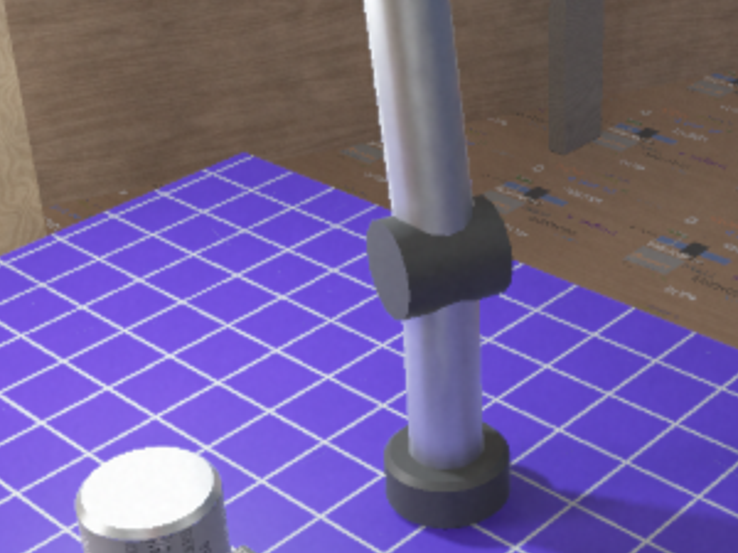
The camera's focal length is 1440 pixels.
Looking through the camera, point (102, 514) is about 72.4cm away.
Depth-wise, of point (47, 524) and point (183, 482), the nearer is point (183, 482).
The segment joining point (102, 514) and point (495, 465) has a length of 24.9cm.
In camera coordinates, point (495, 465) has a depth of 86.2cm.
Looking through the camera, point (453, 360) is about 82.4cm away.
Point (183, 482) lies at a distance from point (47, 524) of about 19.0cm.
